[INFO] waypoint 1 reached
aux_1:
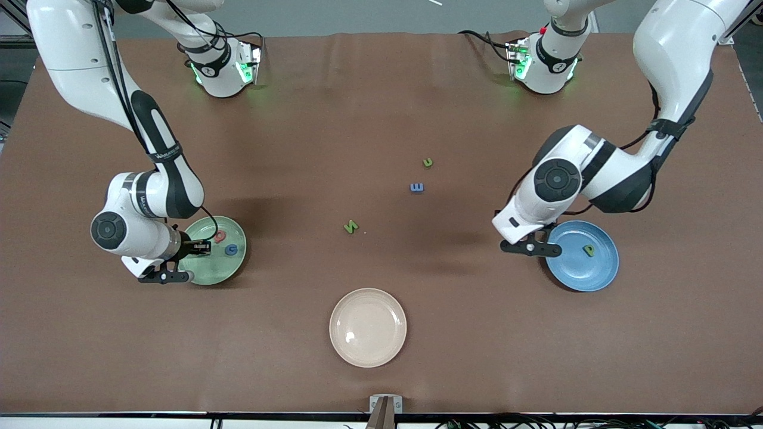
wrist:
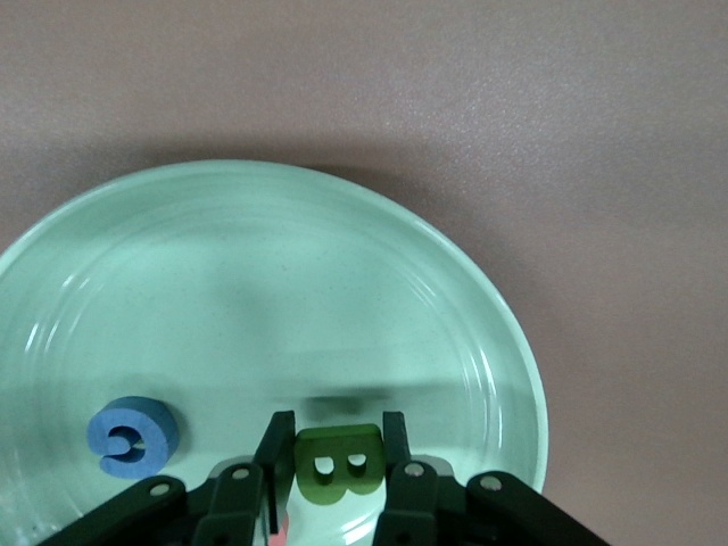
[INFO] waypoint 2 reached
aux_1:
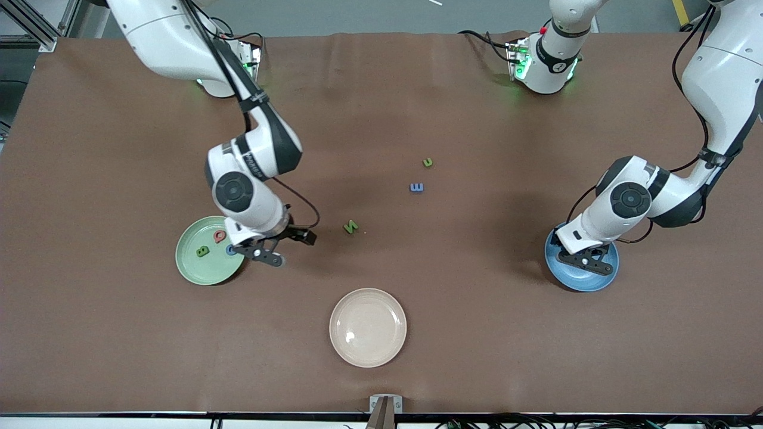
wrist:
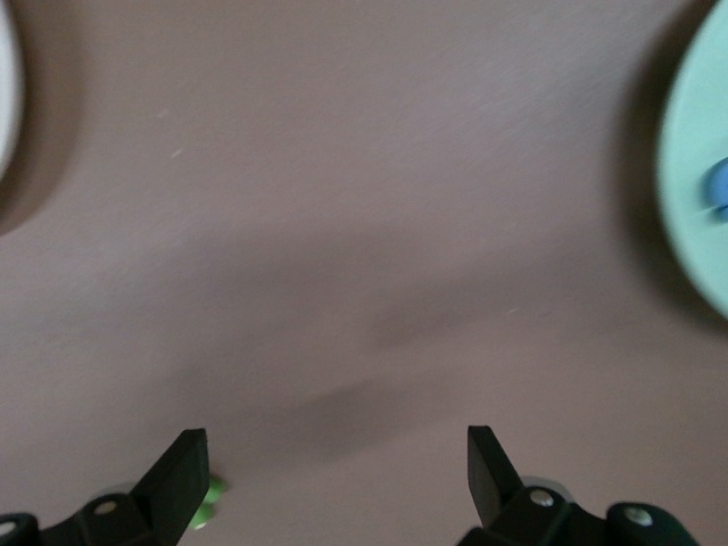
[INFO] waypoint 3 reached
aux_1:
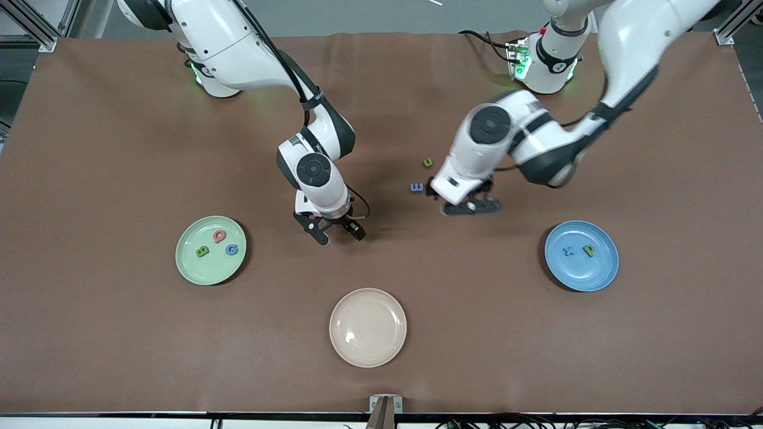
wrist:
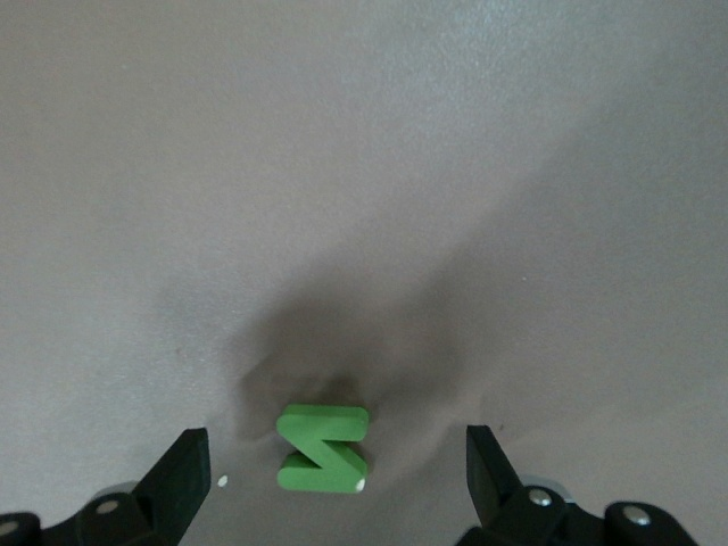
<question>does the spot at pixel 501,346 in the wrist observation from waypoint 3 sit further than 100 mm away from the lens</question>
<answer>Yes</answer>
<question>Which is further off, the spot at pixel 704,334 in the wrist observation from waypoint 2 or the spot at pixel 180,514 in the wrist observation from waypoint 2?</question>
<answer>The spot at pixel 704,334 in the wrist observation from waypoint 2 lies farther out.</answer>
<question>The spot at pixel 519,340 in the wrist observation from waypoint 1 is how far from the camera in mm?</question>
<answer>Looks like 136 mm.</answer>
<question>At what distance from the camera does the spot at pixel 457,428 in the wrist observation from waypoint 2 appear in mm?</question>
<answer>Maybe 250 mm.</answer>
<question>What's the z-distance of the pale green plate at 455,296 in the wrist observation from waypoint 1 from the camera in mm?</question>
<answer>Its depth is about 145 mm.</answer>
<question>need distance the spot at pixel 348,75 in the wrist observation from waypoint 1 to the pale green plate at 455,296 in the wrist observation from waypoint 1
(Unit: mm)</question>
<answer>My estimate is 79 mm.</answer>
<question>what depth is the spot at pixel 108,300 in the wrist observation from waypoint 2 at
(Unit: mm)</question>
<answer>It's about 242 mm away.</answer>
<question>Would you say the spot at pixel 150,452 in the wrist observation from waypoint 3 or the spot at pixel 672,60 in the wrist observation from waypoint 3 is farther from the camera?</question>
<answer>That would be the spot at pixel 150,452 in the wrist observation from waypoint 3.</answer>
